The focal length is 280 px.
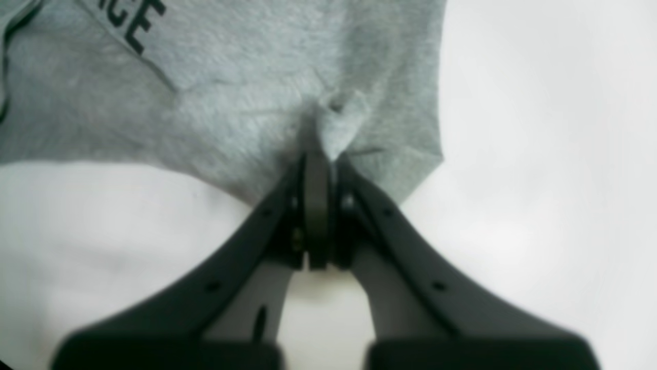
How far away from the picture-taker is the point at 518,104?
0.179 metres

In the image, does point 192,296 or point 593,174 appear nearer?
point 192,296

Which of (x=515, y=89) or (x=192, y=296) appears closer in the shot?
(x=192, y=296)

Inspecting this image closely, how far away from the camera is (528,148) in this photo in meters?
0.177

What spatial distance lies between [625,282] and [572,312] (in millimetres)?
37

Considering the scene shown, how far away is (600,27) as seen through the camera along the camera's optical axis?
0.177 meters

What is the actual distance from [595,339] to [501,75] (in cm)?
17.2

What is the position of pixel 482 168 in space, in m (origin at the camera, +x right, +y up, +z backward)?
(0.098, 0.011, -0.178)

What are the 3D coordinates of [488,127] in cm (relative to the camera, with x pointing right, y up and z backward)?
(10.2, 3.7, -17.9)

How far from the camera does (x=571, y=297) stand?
17.0 centimetres

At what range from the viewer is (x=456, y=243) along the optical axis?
17.6cm

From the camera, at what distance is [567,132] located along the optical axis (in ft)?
0.577

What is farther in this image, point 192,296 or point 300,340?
point 300,340

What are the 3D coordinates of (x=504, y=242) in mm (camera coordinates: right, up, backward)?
(110, -36, -176)

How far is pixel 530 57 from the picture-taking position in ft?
0.590

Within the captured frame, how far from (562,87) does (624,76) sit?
0.127ft

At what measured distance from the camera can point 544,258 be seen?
0.568ft

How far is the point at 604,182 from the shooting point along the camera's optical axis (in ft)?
0.565

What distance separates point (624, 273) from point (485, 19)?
18.0 cm

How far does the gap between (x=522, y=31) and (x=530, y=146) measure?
0.075 metres

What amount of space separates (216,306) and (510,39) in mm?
222
